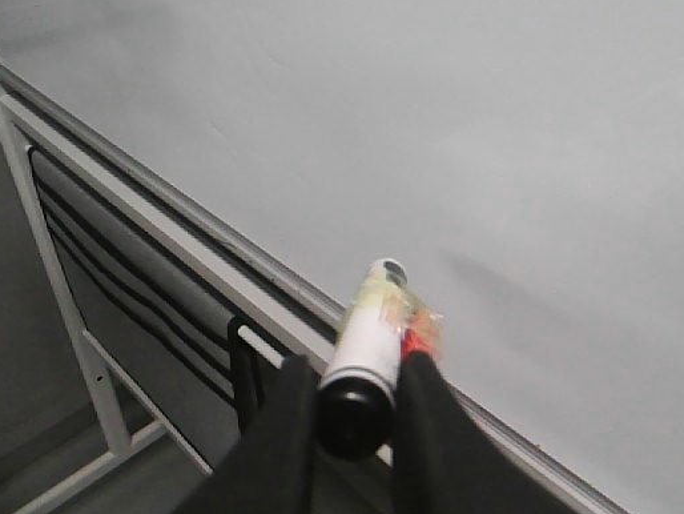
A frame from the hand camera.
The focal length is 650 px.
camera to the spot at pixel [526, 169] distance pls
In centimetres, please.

25.2 cm.

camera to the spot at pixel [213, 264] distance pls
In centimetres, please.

51.6 cm.

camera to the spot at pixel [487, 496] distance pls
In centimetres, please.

7.2 cm.

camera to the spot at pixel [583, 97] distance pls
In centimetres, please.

22.1 cm.

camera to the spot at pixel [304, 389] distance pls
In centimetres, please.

9.8 cm.

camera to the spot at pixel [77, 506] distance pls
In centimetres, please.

124.5 cm.

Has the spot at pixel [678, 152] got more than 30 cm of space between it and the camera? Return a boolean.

False

